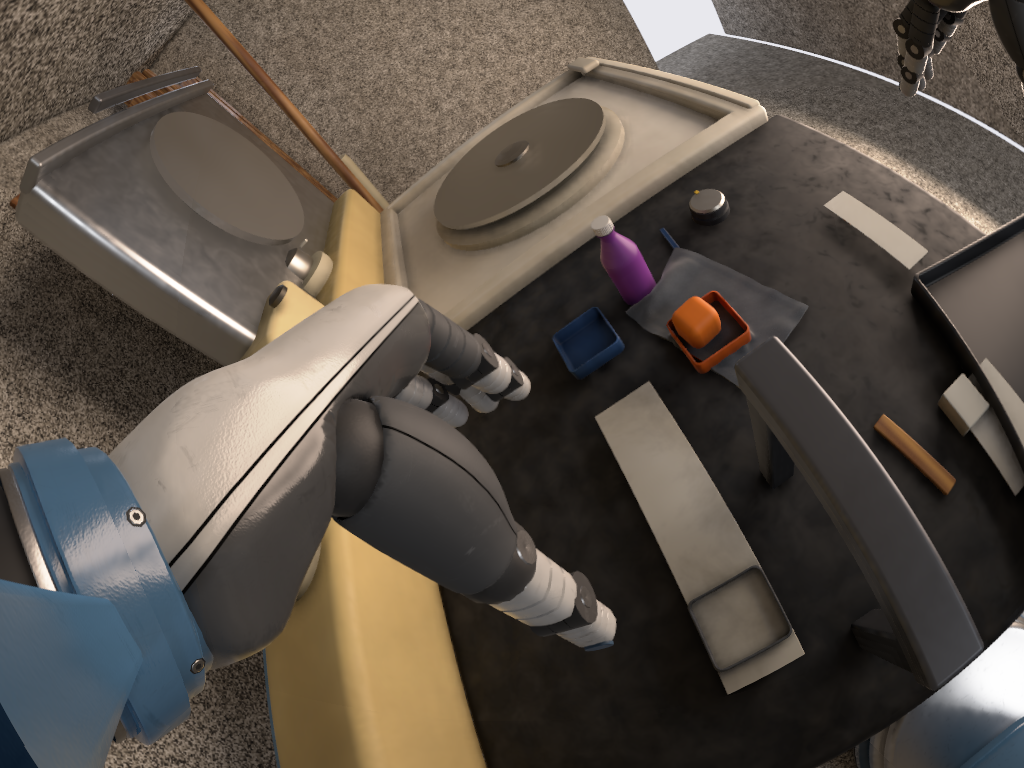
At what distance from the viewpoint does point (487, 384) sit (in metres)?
0.236

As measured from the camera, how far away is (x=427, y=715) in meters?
0.461

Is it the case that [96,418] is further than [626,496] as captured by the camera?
Yes

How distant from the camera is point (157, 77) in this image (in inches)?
25.78

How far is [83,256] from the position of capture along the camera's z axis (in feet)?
1.612

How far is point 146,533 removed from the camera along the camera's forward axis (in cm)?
5.2

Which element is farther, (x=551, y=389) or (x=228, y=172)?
(x=228, y=172)

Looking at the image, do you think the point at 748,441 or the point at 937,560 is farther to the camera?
the point at 748,441

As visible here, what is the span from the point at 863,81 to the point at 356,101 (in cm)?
324.5

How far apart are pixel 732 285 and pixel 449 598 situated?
0.704 metres

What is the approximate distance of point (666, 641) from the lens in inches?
17.74

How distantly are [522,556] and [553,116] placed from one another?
135.4cm

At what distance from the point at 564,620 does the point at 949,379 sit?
61.1 centimetres

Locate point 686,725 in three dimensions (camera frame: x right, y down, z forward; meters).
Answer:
(0.213, 0.417, 0.377)

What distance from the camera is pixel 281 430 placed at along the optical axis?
8.1cm

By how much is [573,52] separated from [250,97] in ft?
6.948

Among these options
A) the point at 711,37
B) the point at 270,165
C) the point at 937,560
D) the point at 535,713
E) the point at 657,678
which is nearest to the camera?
the point at 937,560

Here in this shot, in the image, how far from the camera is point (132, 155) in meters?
0.620

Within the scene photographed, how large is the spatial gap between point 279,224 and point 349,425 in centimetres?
114.8

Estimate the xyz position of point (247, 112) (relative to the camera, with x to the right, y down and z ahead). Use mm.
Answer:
(-1662, -1706, 1959)

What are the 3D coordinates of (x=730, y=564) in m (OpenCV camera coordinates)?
(0.262, 0.216, 0.438)

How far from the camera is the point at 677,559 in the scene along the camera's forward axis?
47.9cm

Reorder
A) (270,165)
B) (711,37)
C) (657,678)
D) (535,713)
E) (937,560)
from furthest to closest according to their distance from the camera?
(711,37), (270,165), (535,713), (657,678), (937,560)
